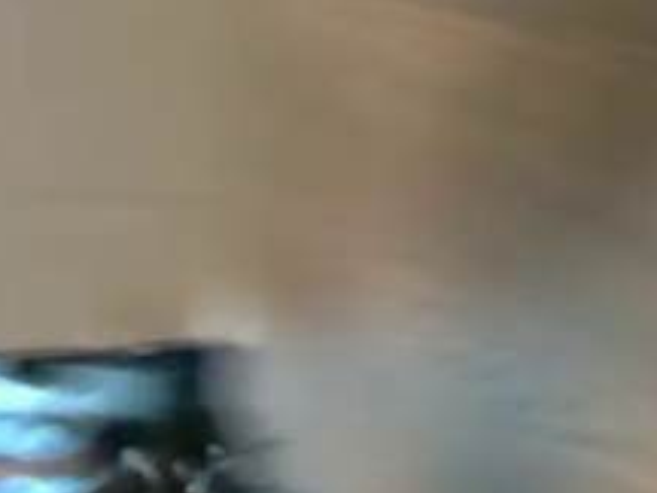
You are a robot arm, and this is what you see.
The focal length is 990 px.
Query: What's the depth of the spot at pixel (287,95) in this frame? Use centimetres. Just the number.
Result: 87.1
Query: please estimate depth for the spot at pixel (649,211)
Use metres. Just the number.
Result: 0.393
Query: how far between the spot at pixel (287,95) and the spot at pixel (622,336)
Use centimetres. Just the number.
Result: 51.2
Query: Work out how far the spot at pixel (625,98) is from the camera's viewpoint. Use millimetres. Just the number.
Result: 405
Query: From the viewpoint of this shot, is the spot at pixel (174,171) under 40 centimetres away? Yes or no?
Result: no
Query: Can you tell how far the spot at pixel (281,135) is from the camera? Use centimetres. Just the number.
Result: 89.4
